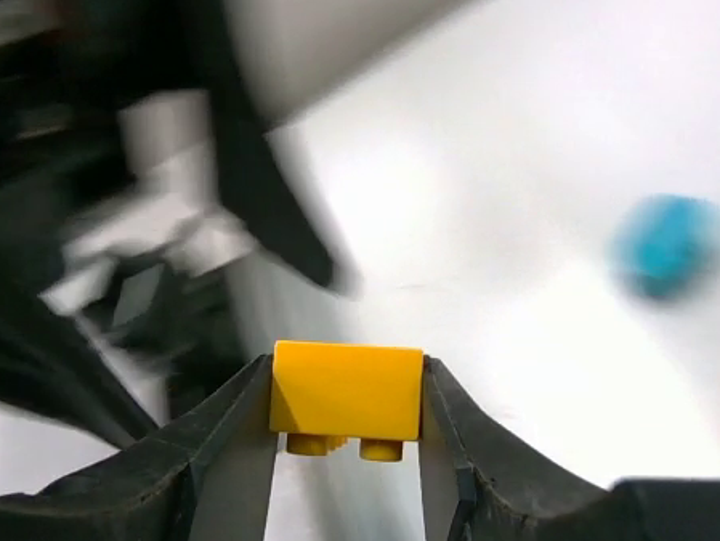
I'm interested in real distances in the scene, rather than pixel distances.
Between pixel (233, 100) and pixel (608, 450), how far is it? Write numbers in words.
Thirty centimetres.

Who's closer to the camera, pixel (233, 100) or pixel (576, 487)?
Pixel (576, 487).

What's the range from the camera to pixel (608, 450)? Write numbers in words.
Thirty-eight centimetres.

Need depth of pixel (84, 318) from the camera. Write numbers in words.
Forty-four centimetres.

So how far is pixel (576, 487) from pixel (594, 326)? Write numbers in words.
Thirty-seven centimetres.

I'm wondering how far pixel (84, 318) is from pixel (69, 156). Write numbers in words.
Twenty-five centimetres.

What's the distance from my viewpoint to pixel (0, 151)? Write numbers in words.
Twenty centimetres.

